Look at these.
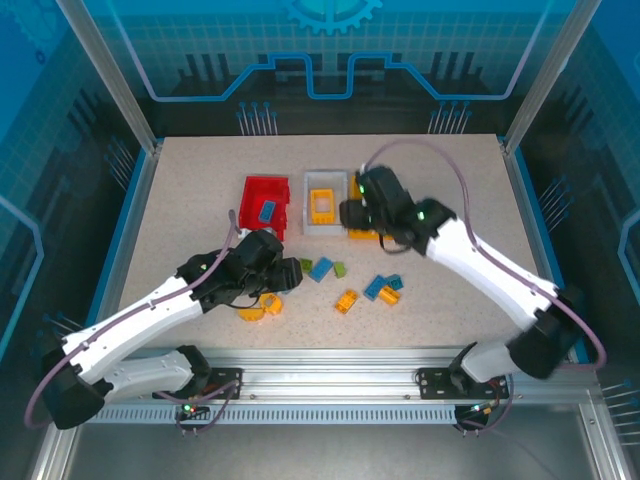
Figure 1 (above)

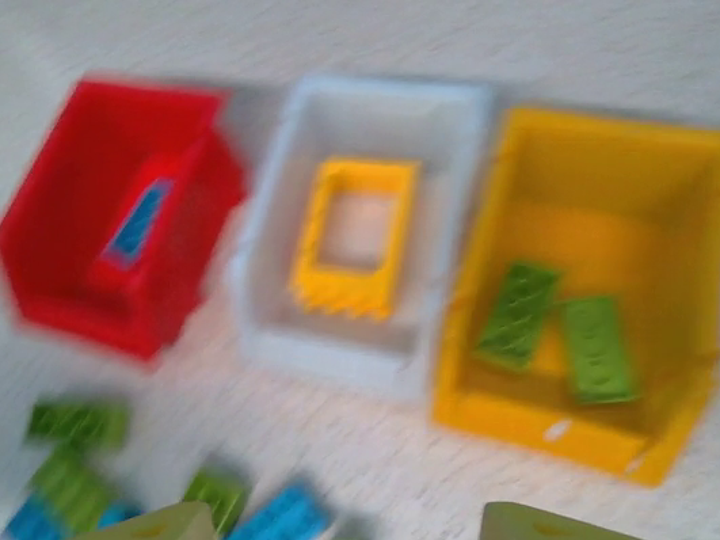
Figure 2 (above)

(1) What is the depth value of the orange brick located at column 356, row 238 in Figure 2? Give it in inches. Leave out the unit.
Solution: 14.8
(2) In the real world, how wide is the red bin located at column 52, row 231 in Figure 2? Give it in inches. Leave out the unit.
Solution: 5.2
